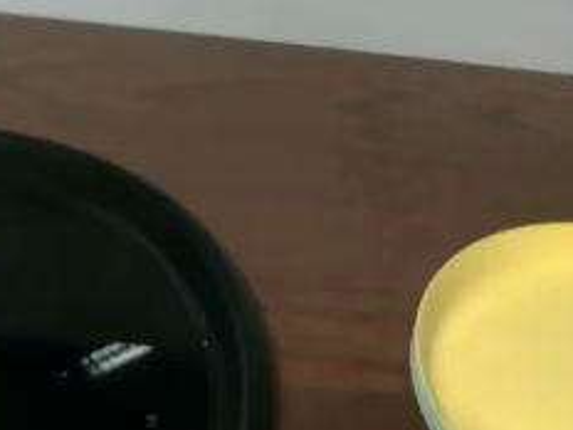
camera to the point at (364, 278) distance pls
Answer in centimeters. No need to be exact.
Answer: Its depth is about 38 centimeters.
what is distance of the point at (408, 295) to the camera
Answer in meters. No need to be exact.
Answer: About 0.37 meters from the camera.
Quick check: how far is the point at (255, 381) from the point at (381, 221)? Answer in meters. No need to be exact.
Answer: They're about 0.14 meters apart.
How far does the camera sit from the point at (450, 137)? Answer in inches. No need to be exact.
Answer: Depth: 20 inches.
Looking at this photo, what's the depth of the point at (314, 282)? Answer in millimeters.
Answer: Approximately 377 millimeters.
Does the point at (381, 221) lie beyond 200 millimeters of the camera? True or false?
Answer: true
